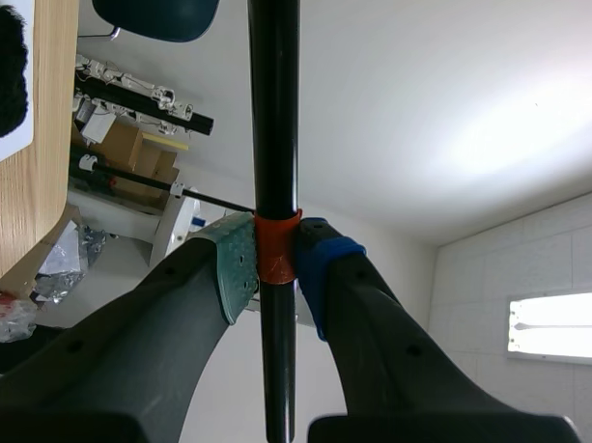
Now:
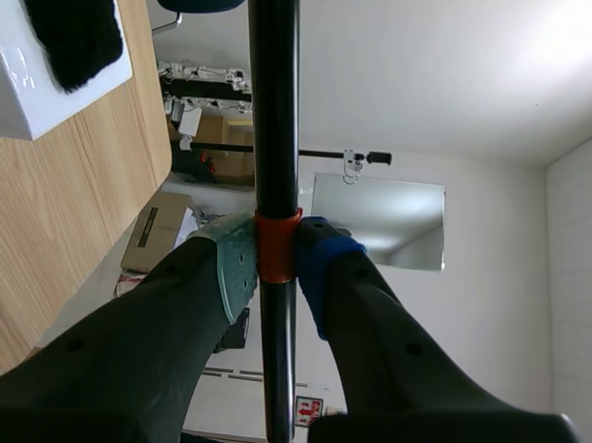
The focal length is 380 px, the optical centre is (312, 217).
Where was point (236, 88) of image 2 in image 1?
[161, 107]
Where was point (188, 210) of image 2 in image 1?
[71, 224]
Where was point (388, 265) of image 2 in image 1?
hidden
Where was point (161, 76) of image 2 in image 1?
[76, 71]
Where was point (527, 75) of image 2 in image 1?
[442, 169]
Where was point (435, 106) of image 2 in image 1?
[357, 174]
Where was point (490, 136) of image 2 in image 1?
[399, 211]
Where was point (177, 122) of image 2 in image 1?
[82, 122]
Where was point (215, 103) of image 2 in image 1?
[133, 115]
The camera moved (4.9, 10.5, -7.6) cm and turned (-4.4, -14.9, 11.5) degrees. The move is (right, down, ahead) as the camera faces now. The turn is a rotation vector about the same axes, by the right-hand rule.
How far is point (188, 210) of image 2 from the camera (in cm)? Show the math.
In image 1: (71, 224)
Lens distortion: small
Corrected for the turn = (71, 224) rotated by (4.4, 14.9, -11.5) degrees = (195, 229)
Shift in y = 229 - 210 = 19 px
Pixels from centre = 229 - 217 = 12 px
Depth = (focal length * move down - pixels from centre * move ahead) / shift = (380 * 10.5 - 12 * (-7.6)) / 19 = (3990 - (-91.2)) / 19 = 4081.2 / 19 = 214.8 cm
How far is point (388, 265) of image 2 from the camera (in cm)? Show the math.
In image 1: hidden, so can't triangulate
Depth by eye ≈ 259.4 cm
